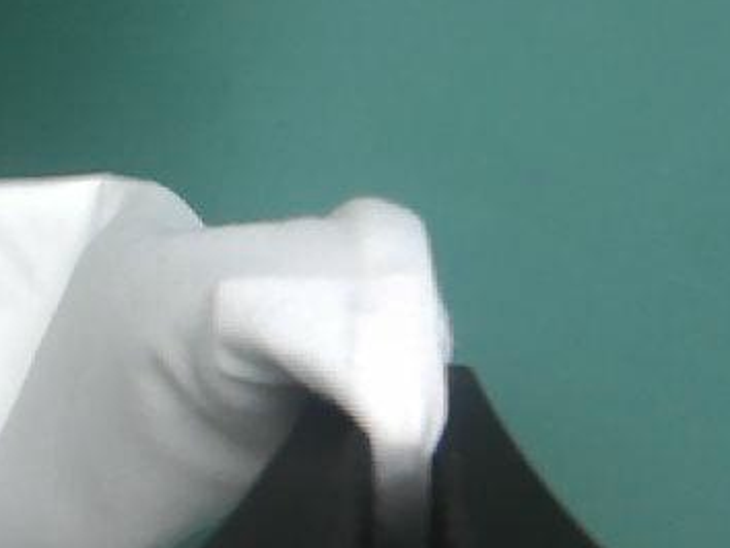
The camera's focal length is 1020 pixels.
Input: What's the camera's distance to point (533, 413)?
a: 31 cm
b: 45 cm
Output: a
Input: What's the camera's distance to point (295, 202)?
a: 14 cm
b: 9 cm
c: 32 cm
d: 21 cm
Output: c
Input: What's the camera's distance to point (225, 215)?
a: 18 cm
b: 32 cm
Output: b
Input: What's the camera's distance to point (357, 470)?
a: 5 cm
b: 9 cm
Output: b
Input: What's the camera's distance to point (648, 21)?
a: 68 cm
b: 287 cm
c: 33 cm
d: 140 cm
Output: c
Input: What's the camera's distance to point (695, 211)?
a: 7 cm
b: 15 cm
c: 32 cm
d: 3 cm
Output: c
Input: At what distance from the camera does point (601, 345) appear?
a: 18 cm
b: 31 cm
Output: b
